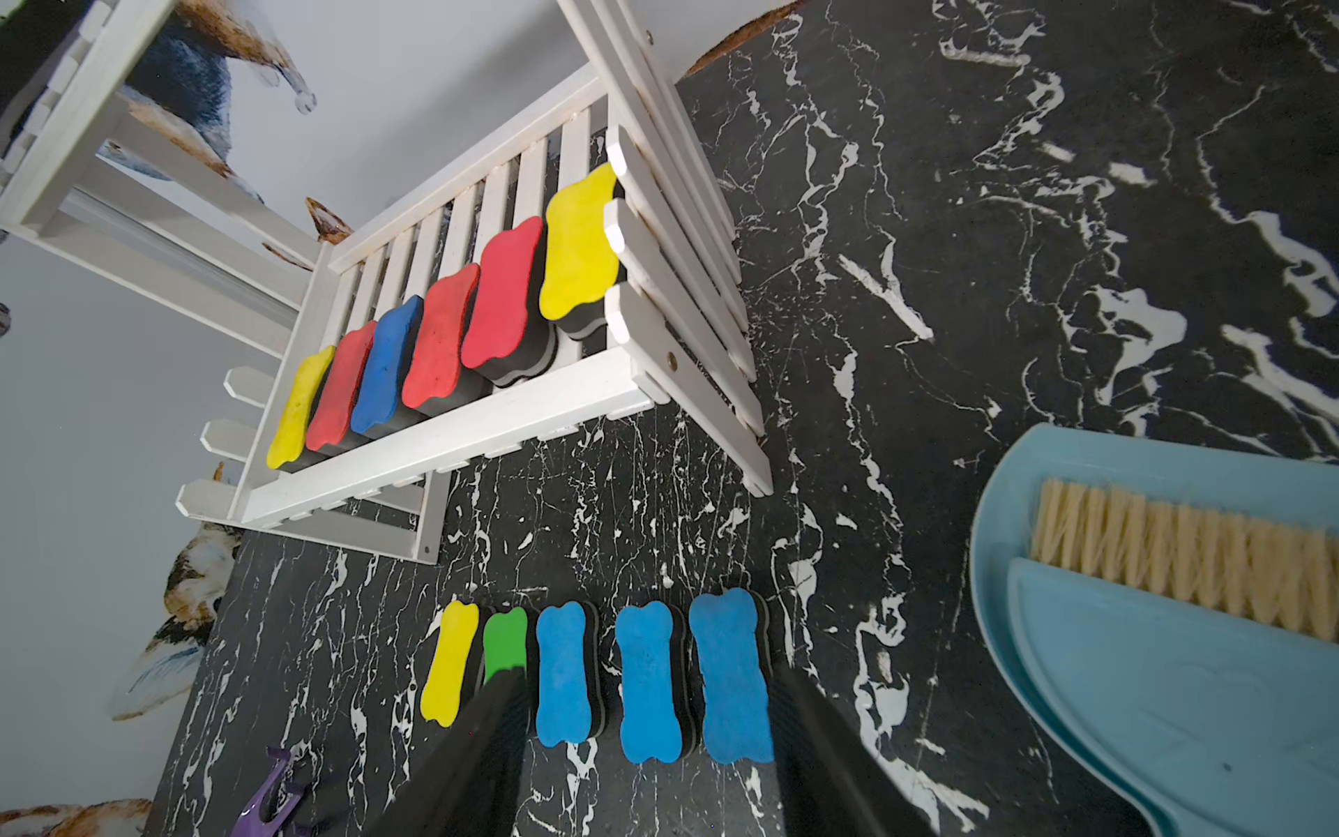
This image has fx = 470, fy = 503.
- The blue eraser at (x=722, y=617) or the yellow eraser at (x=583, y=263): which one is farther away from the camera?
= blue eraser
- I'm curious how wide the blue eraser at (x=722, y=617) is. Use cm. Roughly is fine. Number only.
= 3
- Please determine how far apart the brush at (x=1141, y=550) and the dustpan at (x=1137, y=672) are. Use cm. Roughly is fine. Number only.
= 4
